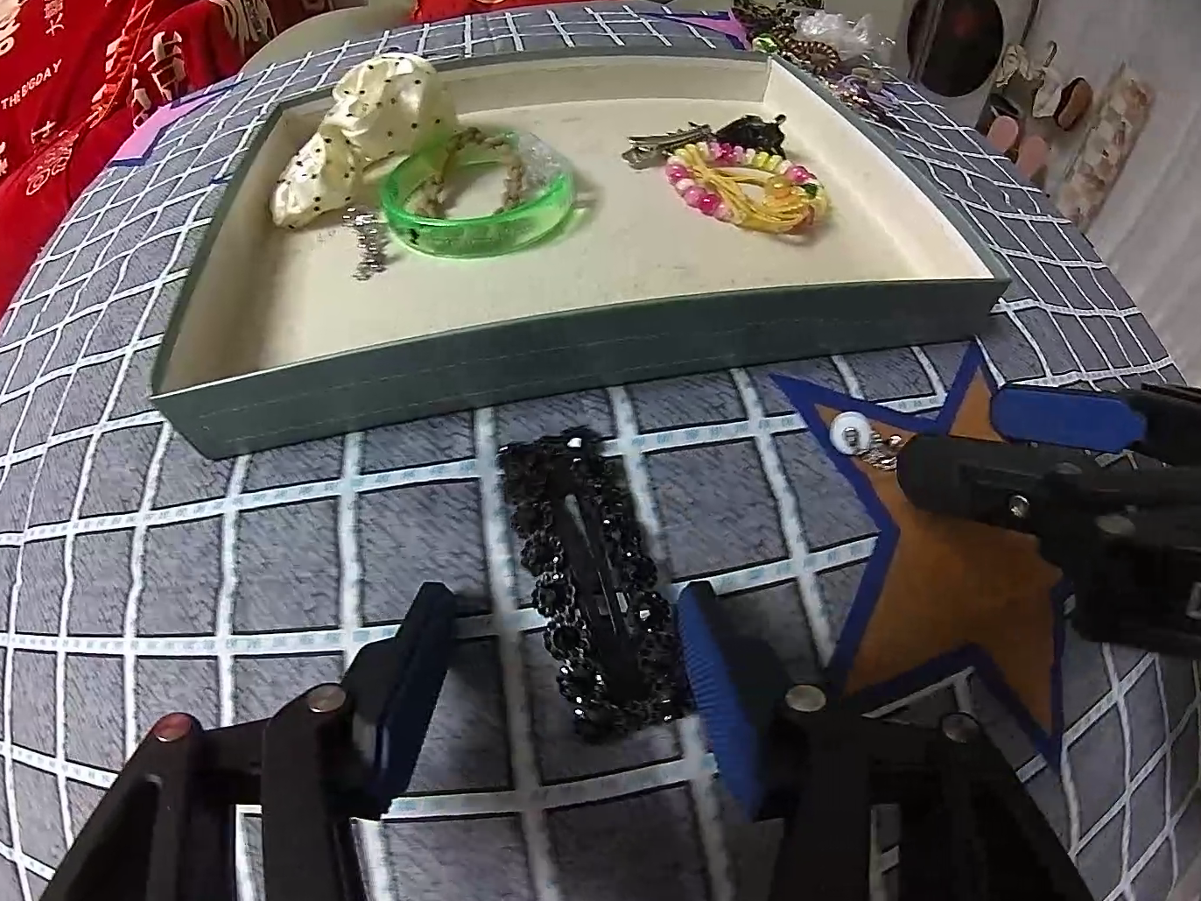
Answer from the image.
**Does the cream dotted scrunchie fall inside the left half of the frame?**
yes

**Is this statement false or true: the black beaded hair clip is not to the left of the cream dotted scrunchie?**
true

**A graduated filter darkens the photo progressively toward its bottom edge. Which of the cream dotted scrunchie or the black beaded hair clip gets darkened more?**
the black beaded hair clip

